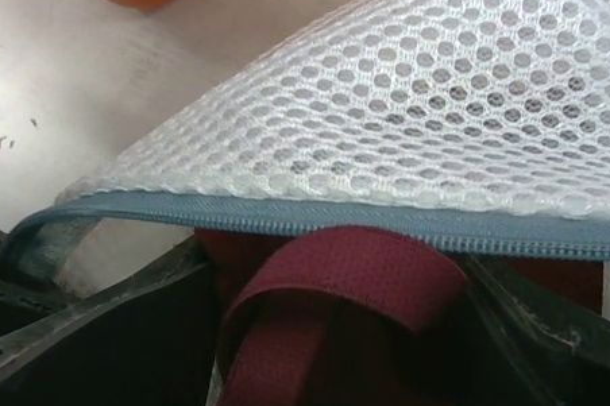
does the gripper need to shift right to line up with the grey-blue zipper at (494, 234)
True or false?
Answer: True.
